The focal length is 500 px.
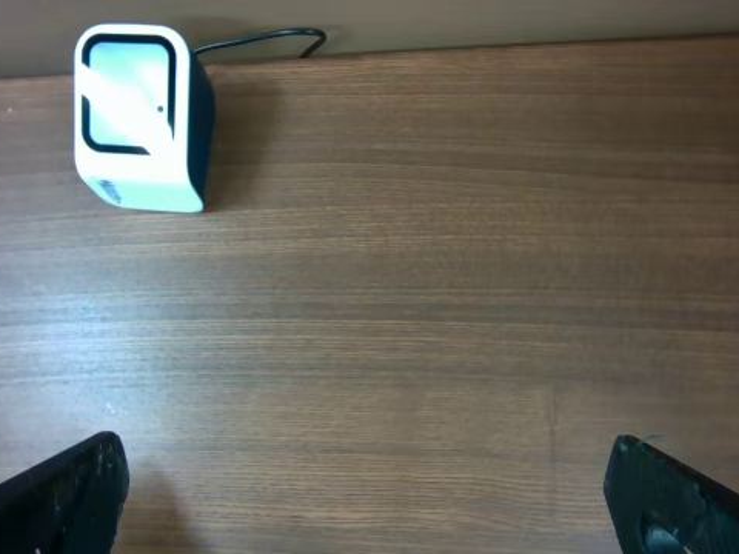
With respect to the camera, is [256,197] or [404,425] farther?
[256,197]

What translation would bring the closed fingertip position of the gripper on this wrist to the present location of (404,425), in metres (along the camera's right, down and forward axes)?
(0.027, 0.076, 0.279)

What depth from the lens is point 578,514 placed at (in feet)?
1.16

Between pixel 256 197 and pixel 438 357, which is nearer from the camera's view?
pixel 438 357

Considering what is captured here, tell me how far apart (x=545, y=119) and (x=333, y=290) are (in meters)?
0.23

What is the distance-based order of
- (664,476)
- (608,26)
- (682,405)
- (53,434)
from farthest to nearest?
1. (608,26)
2. (53,434)
3. (682,405)
4. (664,476)

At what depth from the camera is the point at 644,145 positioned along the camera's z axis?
0.41m

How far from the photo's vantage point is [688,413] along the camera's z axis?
1.190 feet

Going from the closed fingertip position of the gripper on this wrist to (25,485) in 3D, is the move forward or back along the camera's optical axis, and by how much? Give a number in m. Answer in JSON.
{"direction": "back", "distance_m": 0.025}

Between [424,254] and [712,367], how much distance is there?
0.751ft

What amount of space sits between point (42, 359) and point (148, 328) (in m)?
0.09

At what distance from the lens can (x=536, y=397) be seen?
372 mm

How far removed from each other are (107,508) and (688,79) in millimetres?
505

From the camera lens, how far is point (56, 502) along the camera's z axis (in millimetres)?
74

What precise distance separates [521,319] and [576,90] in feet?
0.67

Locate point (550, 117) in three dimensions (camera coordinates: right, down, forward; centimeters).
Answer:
(15.3, -13.4, 42.0)

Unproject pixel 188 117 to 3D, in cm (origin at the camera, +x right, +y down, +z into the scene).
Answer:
(-13.3, -11.7, 36.5)

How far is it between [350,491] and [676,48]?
17.92 inches

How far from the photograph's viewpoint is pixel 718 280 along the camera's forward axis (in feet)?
1.25

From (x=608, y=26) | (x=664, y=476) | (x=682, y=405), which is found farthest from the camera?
(x=608, y=26)

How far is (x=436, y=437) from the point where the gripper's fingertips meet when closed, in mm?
292

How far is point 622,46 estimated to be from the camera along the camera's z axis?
1.413 feet

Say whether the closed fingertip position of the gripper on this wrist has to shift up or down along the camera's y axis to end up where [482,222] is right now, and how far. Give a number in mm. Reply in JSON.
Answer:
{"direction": "up", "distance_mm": 79}

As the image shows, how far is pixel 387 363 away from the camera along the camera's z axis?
1.260ft

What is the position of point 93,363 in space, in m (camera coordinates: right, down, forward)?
(-0.222, 0.070, 0.398)

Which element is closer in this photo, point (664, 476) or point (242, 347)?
point (664, 476)

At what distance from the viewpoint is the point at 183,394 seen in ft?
1.27
